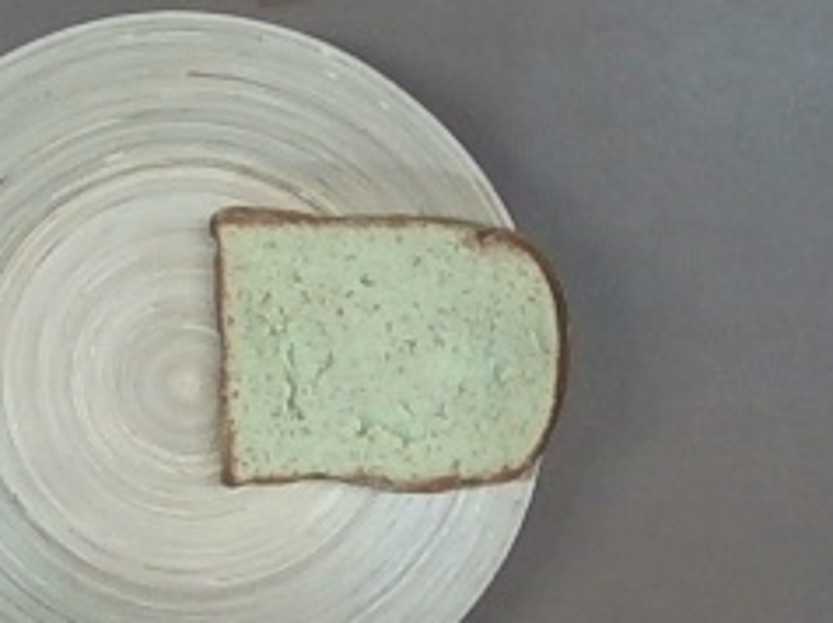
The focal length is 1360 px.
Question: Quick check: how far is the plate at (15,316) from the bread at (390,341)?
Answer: 6.4 inches

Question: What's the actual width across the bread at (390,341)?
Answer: 5.5 inches

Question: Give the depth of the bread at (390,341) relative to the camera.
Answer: 21.4 inches

